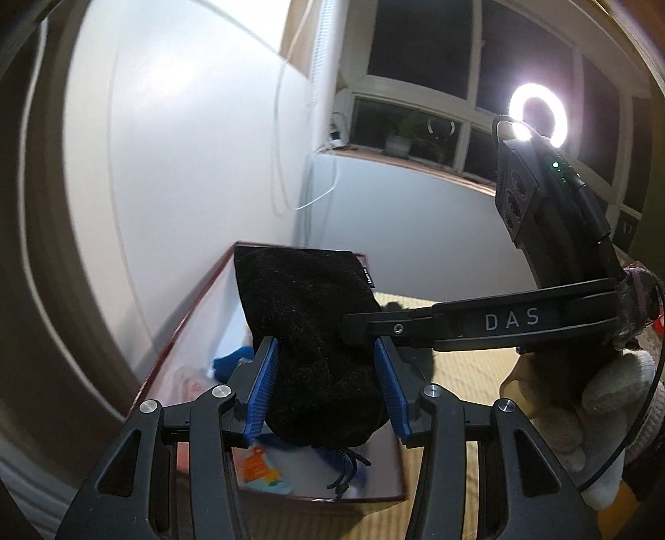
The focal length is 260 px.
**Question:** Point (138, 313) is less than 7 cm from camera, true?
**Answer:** no

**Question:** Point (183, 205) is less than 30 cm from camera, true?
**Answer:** yes

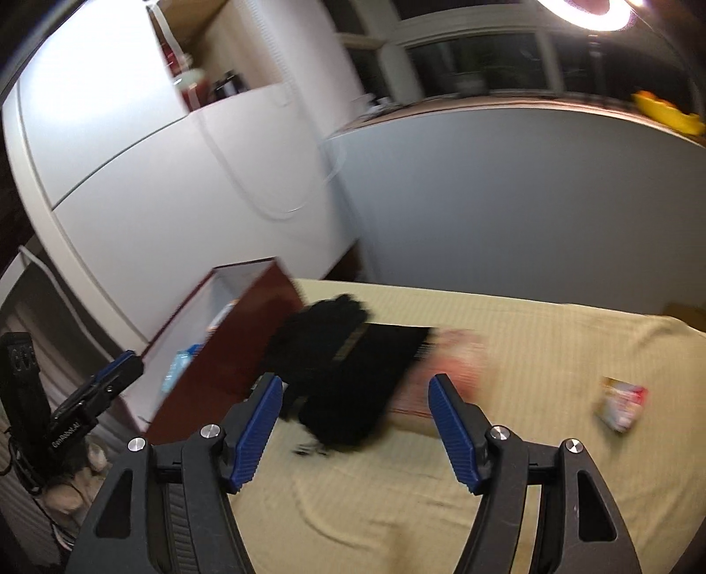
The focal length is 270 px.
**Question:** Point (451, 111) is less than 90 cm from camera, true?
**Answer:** yes

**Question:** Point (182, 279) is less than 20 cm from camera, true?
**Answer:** no

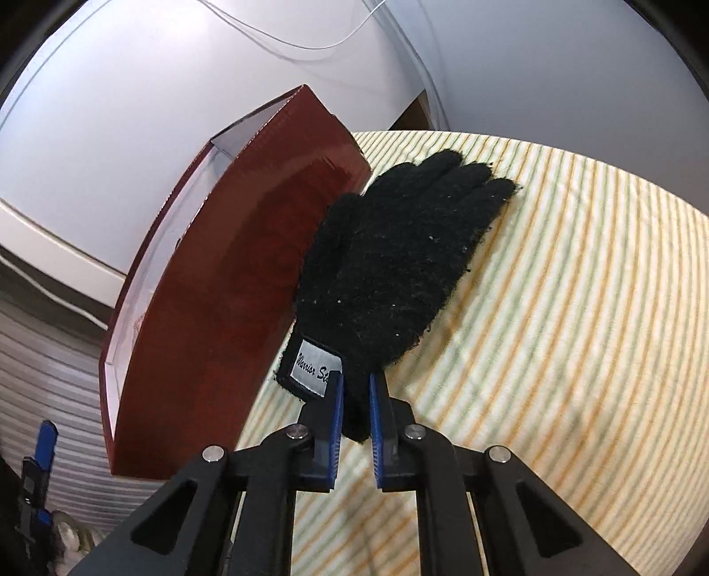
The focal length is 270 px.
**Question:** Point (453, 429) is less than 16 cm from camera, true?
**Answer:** yes

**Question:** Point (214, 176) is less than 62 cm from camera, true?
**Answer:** yes

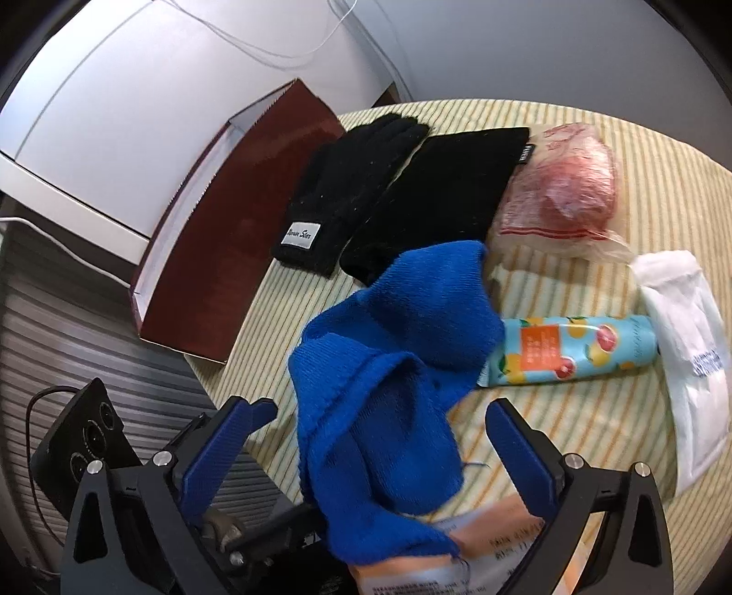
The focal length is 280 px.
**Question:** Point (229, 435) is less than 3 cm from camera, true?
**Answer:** no

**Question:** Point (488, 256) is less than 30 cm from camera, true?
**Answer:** yes

